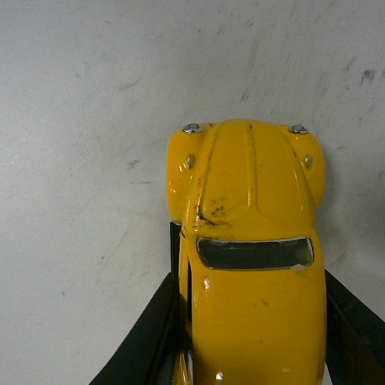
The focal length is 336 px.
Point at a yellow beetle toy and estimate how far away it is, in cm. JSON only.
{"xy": [250, 253], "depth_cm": 8.0}
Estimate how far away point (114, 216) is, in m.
0.108
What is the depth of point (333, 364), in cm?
6.5
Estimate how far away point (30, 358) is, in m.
0.112
